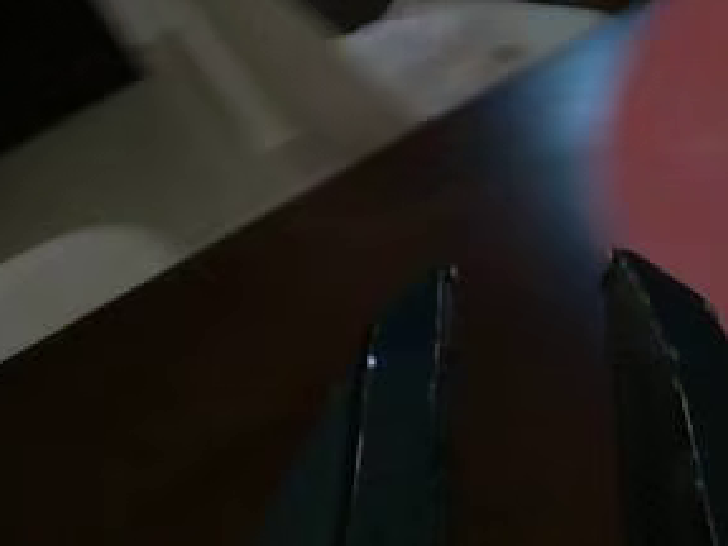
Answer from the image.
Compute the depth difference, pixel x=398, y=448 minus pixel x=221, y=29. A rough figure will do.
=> -94 centimetres
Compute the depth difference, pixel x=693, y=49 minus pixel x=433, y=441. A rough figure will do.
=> 23 centimetres
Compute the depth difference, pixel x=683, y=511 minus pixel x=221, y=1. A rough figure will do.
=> -91 centimetres
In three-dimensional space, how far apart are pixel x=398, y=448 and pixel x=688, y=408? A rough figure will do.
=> 2 centimetres
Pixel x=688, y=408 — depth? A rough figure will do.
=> 8 centimetres
